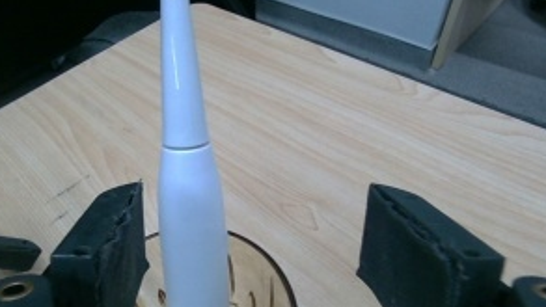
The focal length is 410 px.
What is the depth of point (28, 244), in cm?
26.2
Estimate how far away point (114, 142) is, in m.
0.346
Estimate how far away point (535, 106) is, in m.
1.124
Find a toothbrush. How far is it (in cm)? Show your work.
Location: (194, 237)
Endpoints: (159, 189), (220, 183)
Apparent size = √((220 - 159)² + (189 - 183)²) = 61 px
Real size ≈ 2.0 cm
Distance = focal length × real size / apparent size = 410 × 2.0 / 61 = 13.4 cm
